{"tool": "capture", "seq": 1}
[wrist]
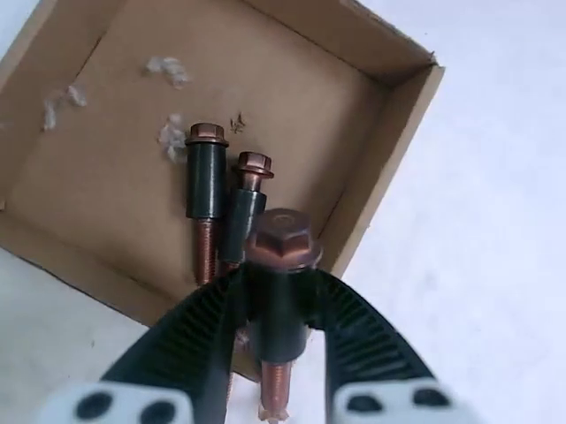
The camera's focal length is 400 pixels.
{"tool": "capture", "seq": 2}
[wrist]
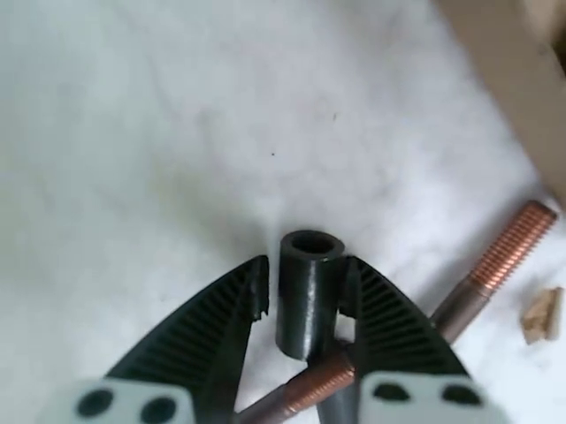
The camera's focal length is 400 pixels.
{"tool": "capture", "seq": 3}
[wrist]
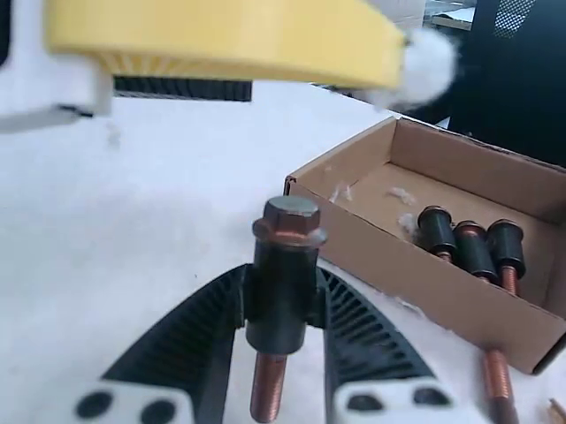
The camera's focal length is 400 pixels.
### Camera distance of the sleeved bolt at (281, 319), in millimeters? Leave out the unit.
120

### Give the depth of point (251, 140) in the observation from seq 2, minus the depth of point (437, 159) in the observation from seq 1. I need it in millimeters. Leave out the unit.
-116

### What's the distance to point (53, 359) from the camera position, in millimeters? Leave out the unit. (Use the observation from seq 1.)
189

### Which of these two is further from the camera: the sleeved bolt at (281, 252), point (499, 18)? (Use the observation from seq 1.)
point (499, 18)

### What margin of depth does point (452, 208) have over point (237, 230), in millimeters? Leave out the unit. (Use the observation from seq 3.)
44

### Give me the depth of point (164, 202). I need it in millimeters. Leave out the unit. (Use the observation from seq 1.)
198

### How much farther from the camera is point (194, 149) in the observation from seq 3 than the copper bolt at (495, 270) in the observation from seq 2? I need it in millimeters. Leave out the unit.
229

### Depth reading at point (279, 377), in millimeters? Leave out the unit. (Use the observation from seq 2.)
139

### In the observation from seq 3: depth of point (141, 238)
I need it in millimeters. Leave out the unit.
242

